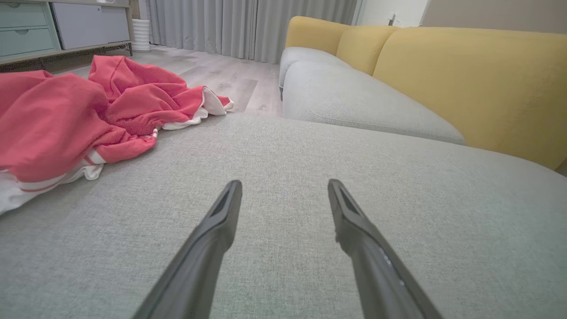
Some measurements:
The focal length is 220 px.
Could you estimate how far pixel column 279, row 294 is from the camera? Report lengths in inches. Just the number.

6.1

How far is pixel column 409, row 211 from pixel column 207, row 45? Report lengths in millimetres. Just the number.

3837

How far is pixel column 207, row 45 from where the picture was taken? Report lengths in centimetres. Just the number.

327.3

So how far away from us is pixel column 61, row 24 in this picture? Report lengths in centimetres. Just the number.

146.9

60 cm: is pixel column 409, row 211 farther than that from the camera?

no

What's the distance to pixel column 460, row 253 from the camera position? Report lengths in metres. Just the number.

0.201

